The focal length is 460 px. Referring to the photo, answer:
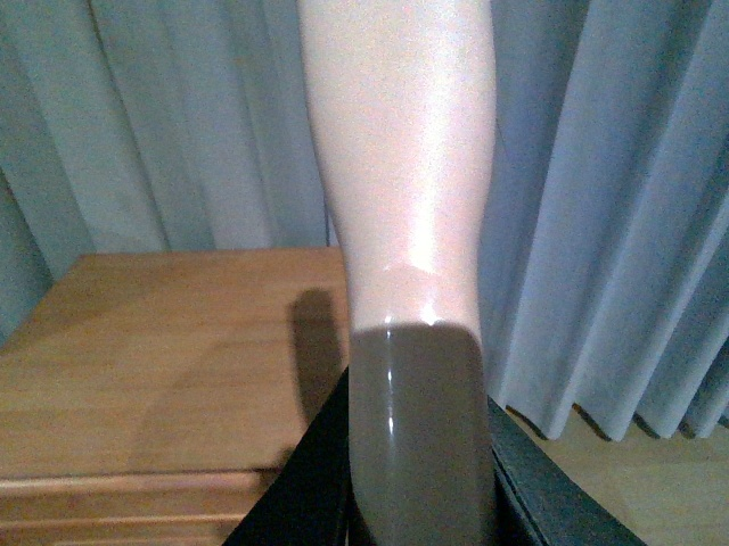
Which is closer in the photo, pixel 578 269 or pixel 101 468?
pixel 101 468

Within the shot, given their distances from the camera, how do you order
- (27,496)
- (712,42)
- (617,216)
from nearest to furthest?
(27,496) < (712,42) < (617,216)

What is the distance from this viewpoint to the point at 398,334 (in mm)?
72

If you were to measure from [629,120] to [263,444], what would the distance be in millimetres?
658

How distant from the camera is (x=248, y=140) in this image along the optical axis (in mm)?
673

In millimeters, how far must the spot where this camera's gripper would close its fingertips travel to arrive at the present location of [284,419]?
421

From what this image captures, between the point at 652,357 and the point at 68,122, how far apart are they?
110.1 centimetres

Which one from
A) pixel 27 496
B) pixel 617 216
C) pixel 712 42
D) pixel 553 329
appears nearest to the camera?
pixel 27 496

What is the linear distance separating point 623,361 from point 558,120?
596mm

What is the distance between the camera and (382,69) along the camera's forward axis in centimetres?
8.4

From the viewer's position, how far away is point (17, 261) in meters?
0.716

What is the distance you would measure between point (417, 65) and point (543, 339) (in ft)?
3.099

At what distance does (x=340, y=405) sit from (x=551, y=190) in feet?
2.273

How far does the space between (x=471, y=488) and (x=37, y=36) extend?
2.438 feet

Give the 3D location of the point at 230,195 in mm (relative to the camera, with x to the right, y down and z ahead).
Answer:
(-211, -132, 716)

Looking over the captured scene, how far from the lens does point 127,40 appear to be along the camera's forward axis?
1.945 ft

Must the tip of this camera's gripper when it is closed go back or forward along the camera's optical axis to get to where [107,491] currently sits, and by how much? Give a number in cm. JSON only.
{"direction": "forward", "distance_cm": 33.9}

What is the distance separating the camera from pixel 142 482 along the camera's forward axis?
1.433 ft

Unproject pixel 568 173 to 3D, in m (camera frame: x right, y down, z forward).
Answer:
(0.312, -0.160, 0.688)

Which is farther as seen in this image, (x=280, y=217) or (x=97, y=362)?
(x=280, y=217)

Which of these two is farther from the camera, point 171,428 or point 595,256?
point 595,256

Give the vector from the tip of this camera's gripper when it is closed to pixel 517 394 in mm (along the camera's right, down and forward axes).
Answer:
(346, 245, 943)

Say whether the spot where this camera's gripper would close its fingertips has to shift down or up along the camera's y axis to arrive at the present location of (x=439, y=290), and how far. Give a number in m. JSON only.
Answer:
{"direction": "up", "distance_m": 0.020}

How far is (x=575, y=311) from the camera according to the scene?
876 mm

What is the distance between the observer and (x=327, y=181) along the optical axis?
0.091 m

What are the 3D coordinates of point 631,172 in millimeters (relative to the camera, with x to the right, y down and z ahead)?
(405, -161, 682)

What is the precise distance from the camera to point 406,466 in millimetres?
67
